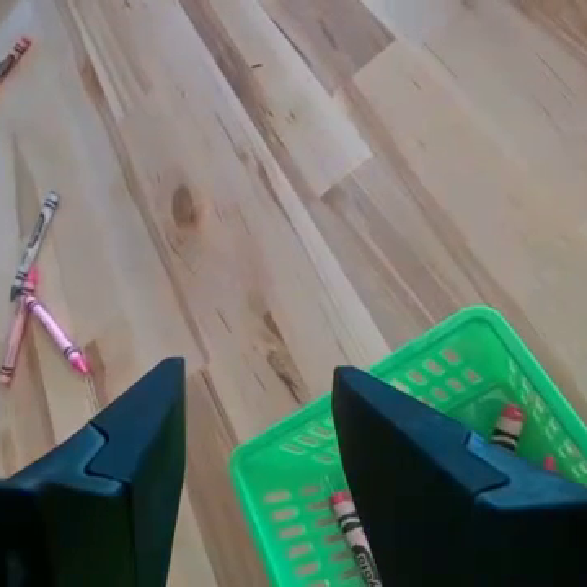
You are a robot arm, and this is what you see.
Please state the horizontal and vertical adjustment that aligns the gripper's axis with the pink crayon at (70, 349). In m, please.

The gripper should go 0.116 m left and 0.106 m down.

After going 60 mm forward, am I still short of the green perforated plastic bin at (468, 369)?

yes

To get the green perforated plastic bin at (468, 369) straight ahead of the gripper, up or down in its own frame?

Shift down.

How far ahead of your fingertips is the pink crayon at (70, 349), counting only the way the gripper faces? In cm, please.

Something like 22.8 cm.

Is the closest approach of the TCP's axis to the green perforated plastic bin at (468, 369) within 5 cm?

no

